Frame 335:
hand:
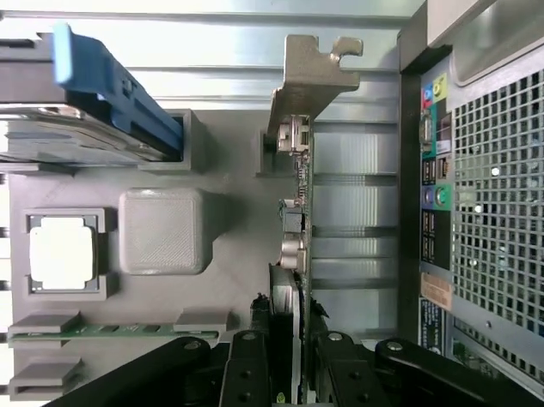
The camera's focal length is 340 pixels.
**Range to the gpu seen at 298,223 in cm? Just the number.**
14.1

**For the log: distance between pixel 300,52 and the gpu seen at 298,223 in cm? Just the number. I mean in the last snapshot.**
6.7

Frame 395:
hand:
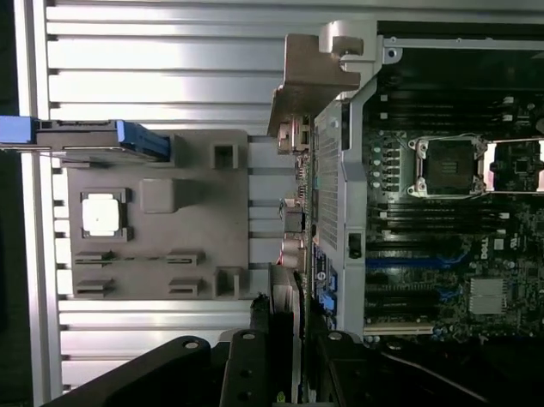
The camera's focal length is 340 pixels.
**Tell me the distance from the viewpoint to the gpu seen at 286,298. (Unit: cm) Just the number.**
13.5

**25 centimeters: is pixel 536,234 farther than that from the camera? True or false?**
True

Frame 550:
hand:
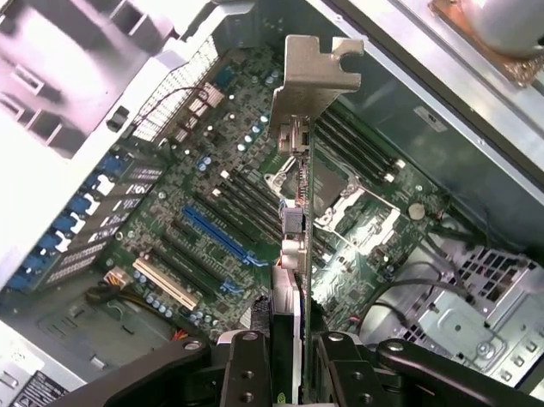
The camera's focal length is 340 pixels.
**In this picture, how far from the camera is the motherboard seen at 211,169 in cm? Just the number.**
38.9

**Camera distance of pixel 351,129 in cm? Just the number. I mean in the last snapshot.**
38.9

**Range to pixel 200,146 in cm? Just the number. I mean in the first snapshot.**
23.3

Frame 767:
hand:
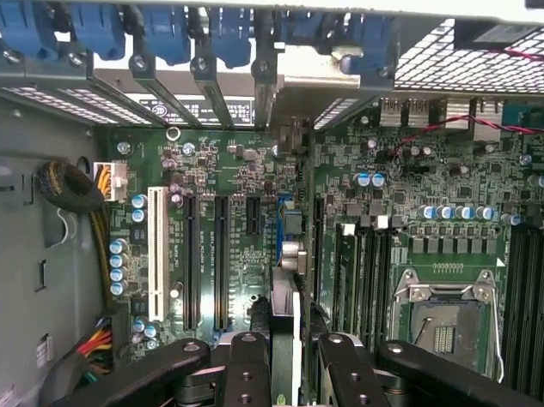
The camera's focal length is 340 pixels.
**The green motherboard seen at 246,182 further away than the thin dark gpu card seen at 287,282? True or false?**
True

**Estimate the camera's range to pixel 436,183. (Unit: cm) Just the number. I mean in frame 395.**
40.7

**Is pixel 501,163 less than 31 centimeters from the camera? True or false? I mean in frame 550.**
True

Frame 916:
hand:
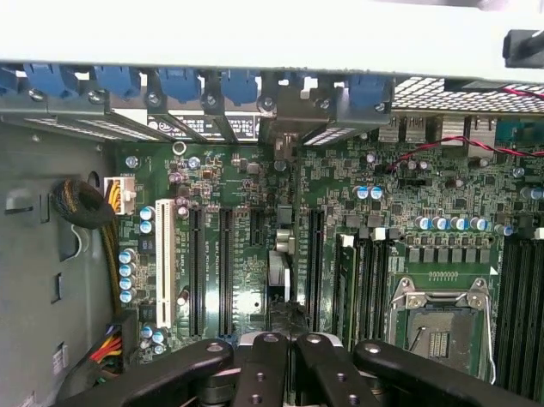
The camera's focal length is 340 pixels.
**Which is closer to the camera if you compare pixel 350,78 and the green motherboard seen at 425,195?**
pixel 350,78

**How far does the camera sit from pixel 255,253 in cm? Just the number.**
23.6

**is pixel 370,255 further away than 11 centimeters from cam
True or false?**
True

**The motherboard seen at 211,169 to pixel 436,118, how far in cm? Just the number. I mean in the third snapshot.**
23.6

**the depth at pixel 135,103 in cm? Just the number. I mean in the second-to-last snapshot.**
15.2

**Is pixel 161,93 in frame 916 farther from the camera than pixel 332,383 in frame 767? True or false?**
True

